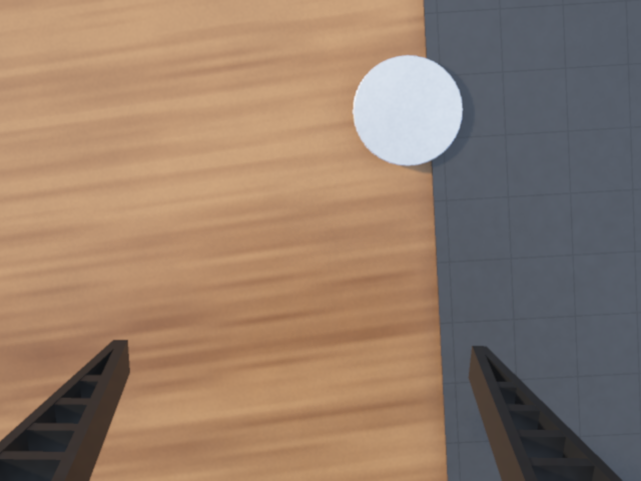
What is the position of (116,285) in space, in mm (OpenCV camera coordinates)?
(-50, 11, 197)

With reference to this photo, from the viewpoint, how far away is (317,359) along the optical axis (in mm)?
197

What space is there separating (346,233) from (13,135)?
8.4 centimetres

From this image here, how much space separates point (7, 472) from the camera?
0.114 metres

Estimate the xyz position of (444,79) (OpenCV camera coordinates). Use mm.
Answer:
(29, -38, 187)

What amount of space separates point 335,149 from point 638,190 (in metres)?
0.073

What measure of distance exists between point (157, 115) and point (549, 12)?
0.096 meters

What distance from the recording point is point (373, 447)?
0.648 feet

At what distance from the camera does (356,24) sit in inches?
7.53

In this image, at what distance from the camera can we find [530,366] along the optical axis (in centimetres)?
19.3

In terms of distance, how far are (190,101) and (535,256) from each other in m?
0.091

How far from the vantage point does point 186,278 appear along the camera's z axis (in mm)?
197

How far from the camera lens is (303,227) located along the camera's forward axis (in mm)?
195

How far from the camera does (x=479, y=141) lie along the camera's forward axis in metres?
0.190
